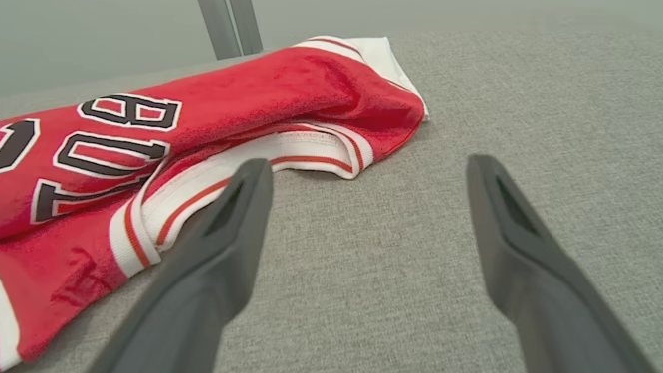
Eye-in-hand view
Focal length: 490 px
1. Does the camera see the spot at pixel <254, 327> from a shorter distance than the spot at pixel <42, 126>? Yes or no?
Yes.
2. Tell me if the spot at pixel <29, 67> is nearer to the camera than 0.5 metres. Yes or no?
No.
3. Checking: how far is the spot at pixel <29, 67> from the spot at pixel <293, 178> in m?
0.642
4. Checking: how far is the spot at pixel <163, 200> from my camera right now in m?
0.250
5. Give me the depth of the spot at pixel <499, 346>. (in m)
0.197
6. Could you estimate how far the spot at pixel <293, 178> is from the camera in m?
0.284
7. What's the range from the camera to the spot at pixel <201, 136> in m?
0.266
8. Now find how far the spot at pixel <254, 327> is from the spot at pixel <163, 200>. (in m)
0.081
